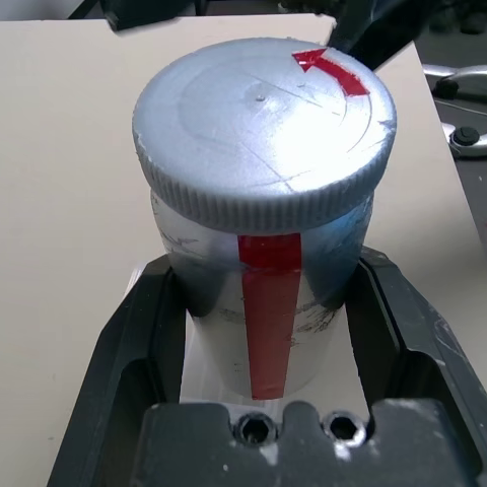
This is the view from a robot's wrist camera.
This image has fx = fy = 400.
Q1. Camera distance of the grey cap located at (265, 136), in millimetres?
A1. 68 millimetres

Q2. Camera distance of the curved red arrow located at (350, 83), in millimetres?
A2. 76 millimetres

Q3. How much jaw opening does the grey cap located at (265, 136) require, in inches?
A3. 1.8 inches

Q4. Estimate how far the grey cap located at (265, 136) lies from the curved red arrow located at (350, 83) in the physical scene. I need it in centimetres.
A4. 2.2 centimetres

